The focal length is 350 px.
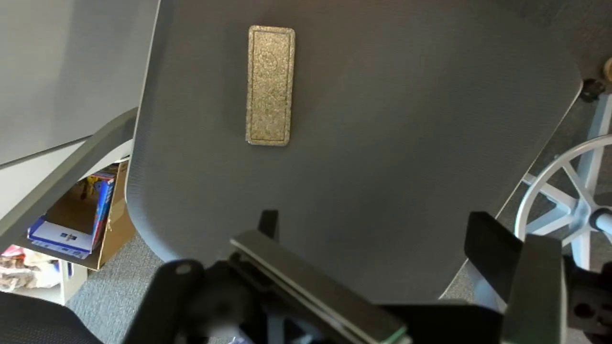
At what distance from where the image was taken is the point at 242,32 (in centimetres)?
39.4

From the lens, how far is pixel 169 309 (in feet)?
0.288

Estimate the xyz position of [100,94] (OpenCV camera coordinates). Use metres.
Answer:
(-0.401, -0.154, 0.680)

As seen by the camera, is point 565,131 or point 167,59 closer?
point 167,59

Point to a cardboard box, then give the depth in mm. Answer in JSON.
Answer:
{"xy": [116, 215], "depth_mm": 1020}

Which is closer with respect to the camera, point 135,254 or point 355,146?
point 355,146

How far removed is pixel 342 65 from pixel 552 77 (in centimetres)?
24.4

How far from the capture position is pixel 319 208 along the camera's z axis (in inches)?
17.86

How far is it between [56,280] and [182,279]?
1.405m

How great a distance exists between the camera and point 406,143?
0.425m

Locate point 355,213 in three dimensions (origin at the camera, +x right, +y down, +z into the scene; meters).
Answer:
(0.062, 0.051, 0.454)

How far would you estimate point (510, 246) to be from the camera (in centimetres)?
13.0

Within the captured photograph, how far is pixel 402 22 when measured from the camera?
1.277 feet

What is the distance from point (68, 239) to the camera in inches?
41.34

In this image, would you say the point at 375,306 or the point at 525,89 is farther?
the point at 525,89

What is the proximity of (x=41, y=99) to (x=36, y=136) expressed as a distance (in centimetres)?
6.9

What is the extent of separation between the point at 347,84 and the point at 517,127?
0.690ft

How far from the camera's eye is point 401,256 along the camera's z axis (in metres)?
0.469
